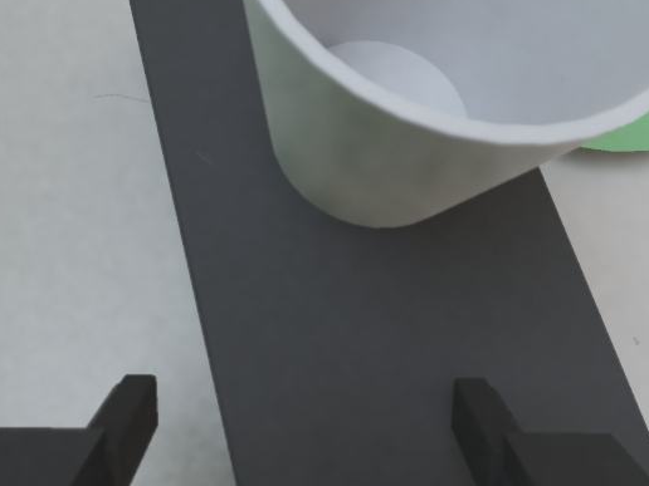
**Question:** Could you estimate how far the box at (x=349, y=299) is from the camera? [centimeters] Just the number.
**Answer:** 15.9

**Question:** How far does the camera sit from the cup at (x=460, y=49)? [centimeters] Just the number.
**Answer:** 17.1

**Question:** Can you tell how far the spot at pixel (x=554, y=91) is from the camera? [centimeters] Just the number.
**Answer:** 14.0

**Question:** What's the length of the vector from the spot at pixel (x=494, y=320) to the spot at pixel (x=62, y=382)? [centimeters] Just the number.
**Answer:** 14.9

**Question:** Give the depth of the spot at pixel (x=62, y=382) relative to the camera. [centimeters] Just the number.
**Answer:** 21.3

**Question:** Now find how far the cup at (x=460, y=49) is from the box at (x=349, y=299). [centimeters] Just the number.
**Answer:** 7.8

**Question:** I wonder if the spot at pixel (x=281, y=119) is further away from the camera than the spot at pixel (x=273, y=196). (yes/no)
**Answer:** No.

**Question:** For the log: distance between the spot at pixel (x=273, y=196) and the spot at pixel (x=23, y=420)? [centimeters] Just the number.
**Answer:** 12.4

